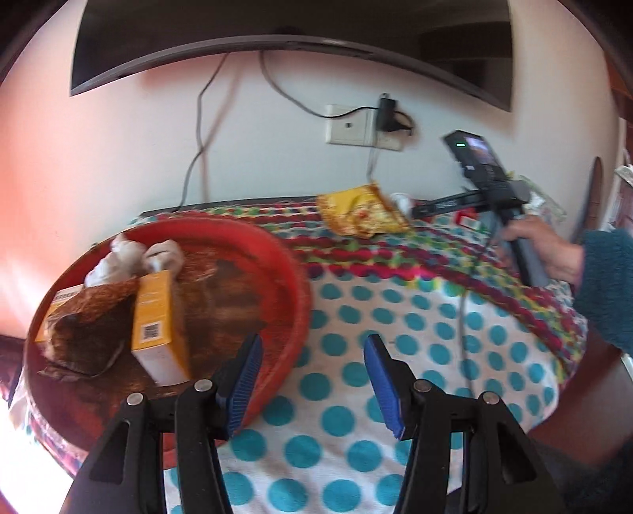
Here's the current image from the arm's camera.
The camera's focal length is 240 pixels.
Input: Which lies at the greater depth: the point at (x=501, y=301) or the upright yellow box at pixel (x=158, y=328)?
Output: point at (x=501, y=301)
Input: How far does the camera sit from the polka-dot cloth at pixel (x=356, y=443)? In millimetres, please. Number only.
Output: 134
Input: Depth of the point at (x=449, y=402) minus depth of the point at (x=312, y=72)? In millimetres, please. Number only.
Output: -292
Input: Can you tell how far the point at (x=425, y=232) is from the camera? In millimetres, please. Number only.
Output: 404
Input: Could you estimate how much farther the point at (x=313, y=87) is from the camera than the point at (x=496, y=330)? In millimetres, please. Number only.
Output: 164
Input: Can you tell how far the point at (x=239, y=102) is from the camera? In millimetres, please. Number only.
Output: 368
